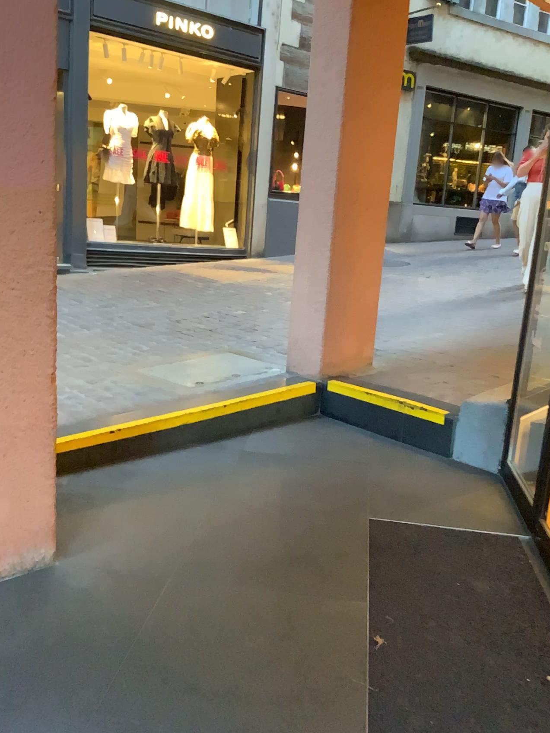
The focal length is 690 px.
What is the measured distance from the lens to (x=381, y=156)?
3.78 meters

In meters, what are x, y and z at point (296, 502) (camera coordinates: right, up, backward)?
(0.09, -0.53, -2.72)

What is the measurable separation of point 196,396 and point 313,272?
3.25 ft

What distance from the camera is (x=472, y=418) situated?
3.24m

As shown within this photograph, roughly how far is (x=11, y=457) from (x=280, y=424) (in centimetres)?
185

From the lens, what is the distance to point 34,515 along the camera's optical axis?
2068 mm

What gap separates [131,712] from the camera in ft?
5.06

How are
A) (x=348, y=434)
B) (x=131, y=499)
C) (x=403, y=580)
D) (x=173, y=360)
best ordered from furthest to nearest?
(x=173, y=360)
(x=348, y=434)
(x=131, y=499)
(x=403, y=580)

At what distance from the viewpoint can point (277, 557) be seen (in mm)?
2279

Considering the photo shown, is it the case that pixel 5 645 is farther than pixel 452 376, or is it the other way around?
pixel 452 376

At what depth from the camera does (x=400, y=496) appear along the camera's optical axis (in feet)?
9.34

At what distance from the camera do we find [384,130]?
3.75 metres

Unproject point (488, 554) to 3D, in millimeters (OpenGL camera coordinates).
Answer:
(733, -648, -2386)

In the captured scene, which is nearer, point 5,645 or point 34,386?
point 5,645

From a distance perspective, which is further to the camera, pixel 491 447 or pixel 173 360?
pixel 173 360

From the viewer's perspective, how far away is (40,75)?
5.92ft

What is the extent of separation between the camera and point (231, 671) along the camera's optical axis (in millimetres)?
1702

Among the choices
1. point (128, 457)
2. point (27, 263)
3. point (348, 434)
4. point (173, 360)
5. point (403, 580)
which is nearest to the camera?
point (27, 263)

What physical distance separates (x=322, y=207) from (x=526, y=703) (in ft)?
9.09

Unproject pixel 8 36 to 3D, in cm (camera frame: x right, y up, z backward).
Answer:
(-67, 83, -174)

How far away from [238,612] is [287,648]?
8.0 inches

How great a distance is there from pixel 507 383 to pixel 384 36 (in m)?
1.97

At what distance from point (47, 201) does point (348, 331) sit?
2.37m
